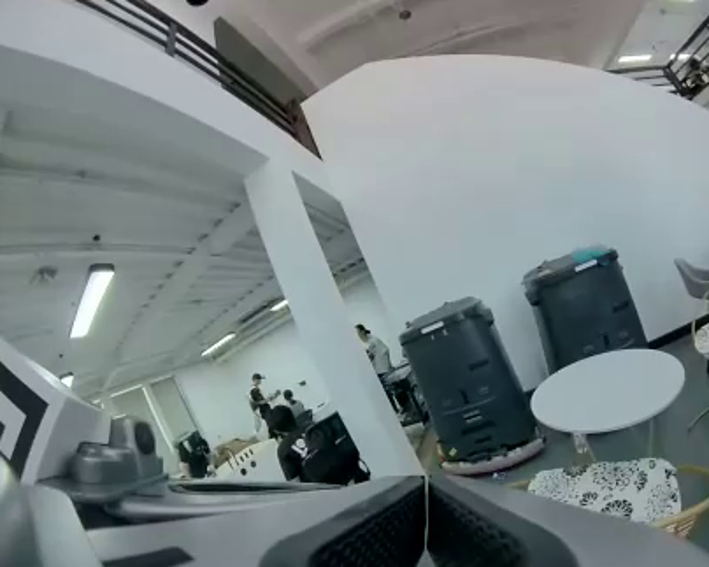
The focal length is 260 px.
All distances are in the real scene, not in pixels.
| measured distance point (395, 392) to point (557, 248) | 2.13 metres |
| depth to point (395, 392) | 2.67 metres |
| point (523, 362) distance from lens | 1.80 metres |
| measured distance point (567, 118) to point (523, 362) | 2.21 metres |
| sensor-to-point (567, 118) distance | 1.73 metres |
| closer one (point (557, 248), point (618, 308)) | point (618, 308) |
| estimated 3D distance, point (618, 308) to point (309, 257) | 1.83 metres |
